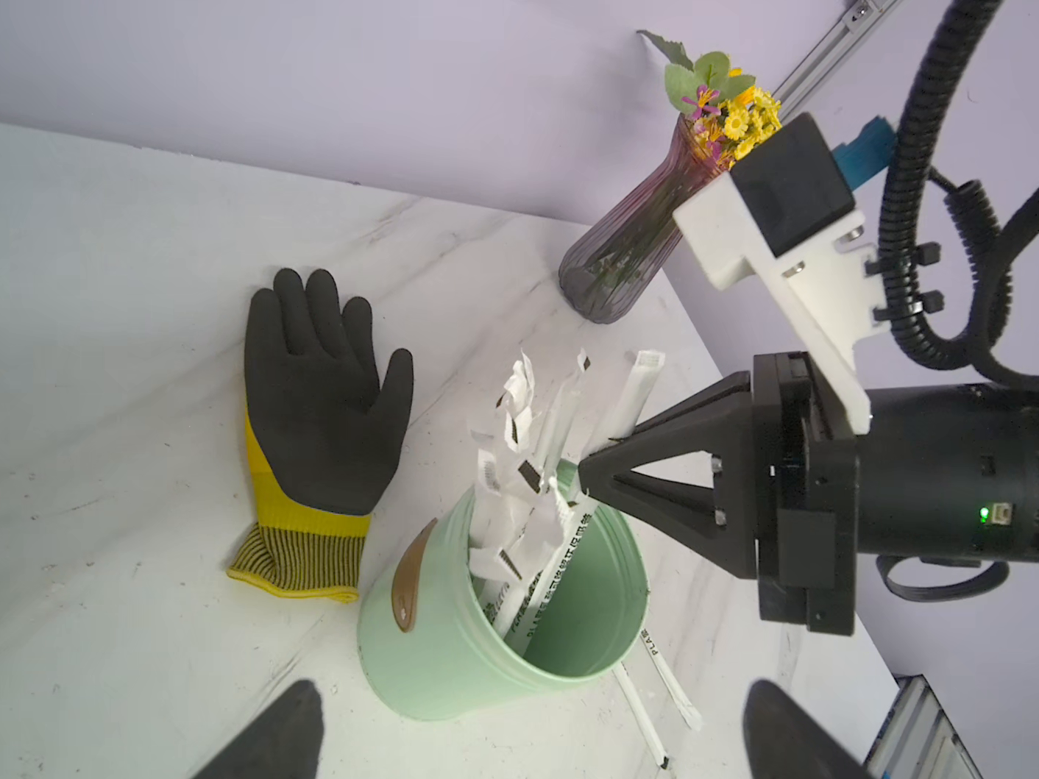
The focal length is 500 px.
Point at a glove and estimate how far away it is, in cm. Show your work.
Pixel: (327, 426)
Edge pixels: (311, 596), (335, 286)
Size in pixels = sqrt((335 - 311)^2 + (596 - 286)^2) = 311 px
Actual size ≈ 22.4 cm
Depth = focal length * actual size / size in pixels = 500 * 22.4 / 311 = 36.0 cm
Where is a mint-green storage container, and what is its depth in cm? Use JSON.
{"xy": [445, 668], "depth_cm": 23.5}
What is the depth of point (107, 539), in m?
0.269
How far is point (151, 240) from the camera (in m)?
0.357
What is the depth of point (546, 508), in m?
0.176
